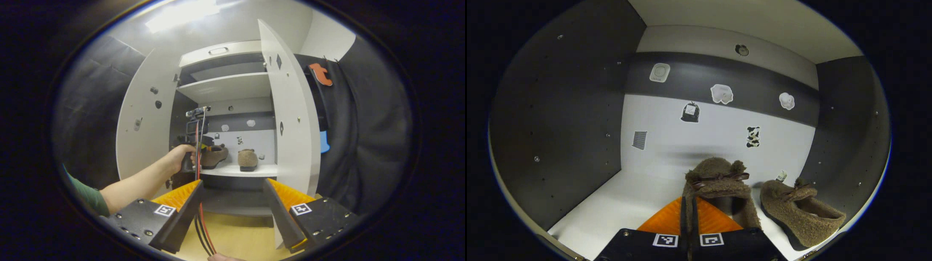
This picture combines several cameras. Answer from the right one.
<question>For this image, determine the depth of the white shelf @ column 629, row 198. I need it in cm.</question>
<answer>18.6</answer>
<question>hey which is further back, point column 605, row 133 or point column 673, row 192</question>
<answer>point column 673, row 192</answer>
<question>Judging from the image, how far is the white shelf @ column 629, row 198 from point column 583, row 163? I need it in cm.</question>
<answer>10.6</answer>
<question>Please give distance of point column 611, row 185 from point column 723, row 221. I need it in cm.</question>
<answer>23.3</answer>
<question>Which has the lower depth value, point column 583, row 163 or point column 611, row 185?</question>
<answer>point column 583, row 163</answer>
